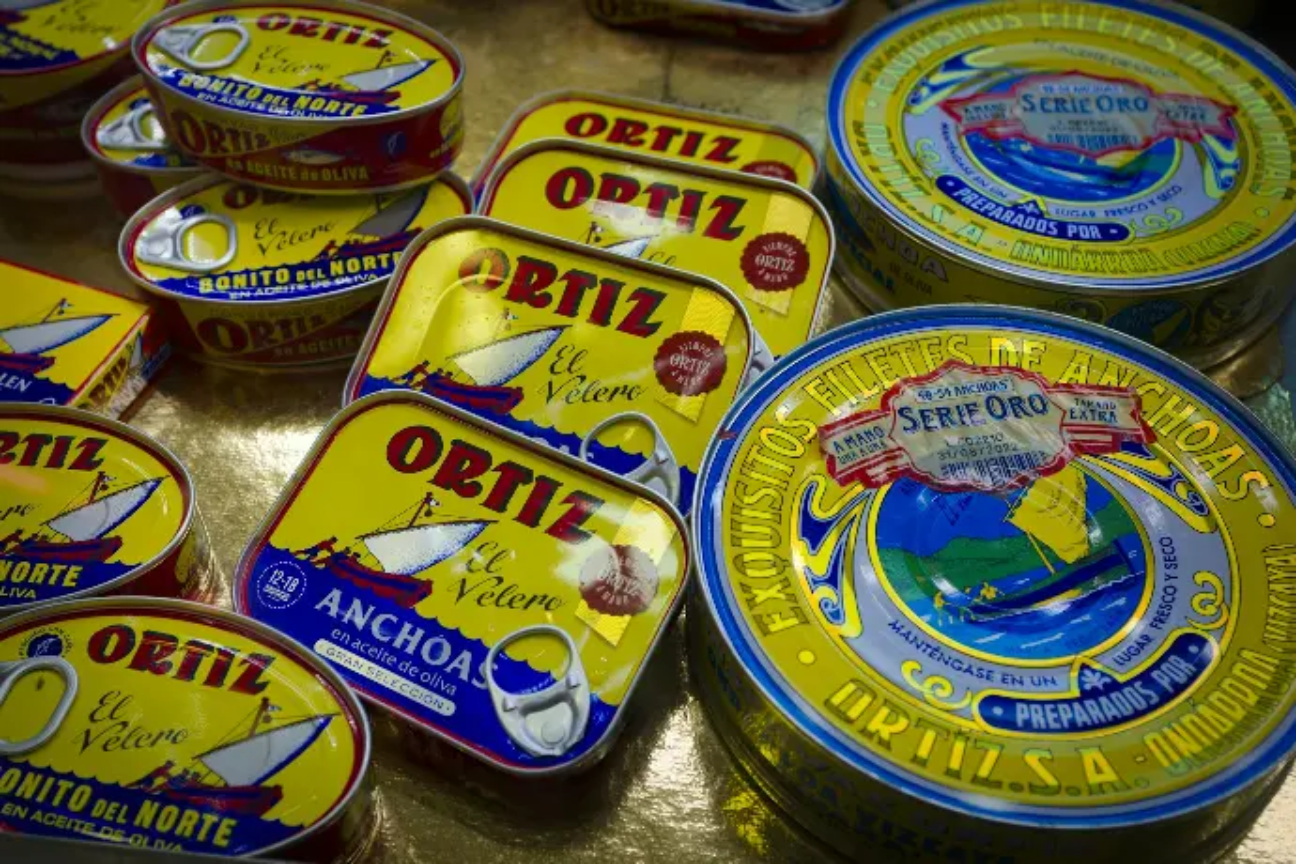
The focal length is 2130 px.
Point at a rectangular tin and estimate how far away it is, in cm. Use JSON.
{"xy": [468, 581], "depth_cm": 57.9}
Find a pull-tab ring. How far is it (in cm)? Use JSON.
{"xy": [547, 705], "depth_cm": 55.7}
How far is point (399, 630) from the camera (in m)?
0.570
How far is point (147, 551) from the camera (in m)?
0.592
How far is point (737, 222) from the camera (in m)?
0.673
